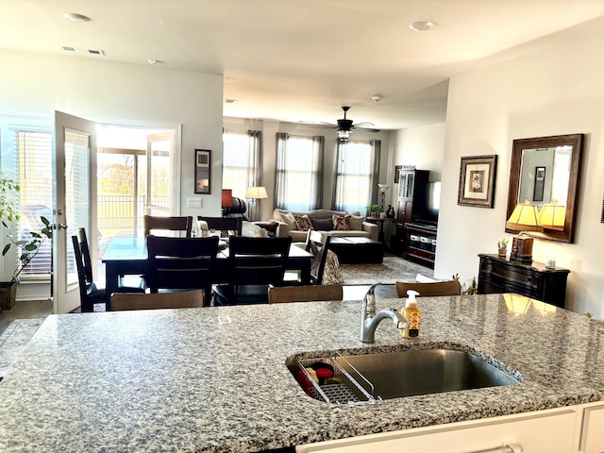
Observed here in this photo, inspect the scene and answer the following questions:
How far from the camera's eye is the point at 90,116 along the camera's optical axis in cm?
482

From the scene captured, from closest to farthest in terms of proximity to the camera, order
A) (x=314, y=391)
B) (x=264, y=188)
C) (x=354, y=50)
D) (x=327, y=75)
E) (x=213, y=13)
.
(x=314, y=391)
(x=213, y=13)
(x=354, y=50)
(x=327, y=75)
(x=264, y=188)

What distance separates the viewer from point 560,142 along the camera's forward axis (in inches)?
145

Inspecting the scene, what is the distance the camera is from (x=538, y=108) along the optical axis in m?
3.93

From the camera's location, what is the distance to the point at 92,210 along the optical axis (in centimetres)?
468

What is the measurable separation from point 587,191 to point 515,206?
70cm

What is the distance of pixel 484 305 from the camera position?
6.95 ft

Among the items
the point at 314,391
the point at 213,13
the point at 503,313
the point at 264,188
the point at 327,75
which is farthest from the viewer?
the point at 264,188

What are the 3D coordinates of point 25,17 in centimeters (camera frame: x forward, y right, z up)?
(354, -226, 171)

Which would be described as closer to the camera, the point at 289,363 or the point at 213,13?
the point at 289,363

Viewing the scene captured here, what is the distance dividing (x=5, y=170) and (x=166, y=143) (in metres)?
1.71

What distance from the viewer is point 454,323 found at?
1807mm

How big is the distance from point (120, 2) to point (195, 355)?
2.90 metres

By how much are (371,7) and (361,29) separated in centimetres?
48

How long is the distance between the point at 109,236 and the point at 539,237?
24.4 ft

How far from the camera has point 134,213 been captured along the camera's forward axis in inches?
329

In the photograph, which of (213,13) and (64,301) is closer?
(213,13)

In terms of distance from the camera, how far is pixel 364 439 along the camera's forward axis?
103cm

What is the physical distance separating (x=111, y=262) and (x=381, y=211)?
7877 millimetres

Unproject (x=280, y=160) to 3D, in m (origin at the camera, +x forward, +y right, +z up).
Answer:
(9.42, -0.46, 1.42)

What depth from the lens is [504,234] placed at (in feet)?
14.1

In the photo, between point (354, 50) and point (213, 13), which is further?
point (354, 50)

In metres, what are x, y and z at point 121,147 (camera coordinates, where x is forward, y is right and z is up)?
(8.06, -3.36, 1.46)
